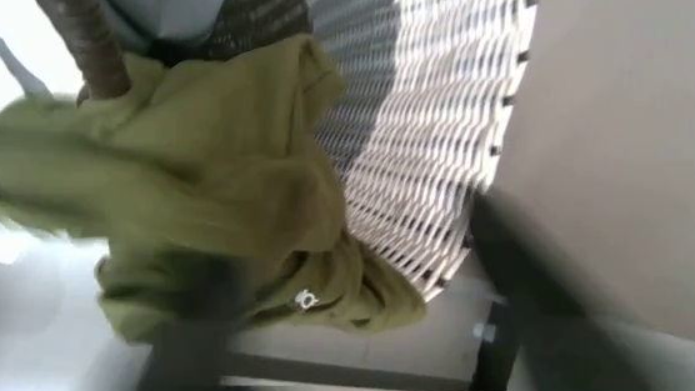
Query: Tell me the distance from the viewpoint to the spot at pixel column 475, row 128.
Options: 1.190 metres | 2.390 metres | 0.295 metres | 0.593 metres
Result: 0.295 metres
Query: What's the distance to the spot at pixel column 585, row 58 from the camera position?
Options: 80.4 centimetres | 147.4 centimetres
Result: 80.4 centimetres
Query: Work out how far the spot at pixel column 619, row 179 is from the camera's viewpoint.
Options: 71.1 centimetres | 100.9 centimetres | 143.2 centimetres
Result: 71.1 centimetres
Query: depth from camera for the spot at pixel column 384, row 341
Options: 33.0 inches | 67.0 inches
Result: 33.0 inches
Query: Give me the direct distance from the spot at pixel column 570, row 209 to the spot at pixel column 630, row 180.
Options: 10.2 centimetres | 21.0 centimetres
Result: 10.2 centimetres
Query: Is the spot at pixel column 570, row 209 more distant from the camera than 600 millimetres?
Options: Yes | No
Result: Yes
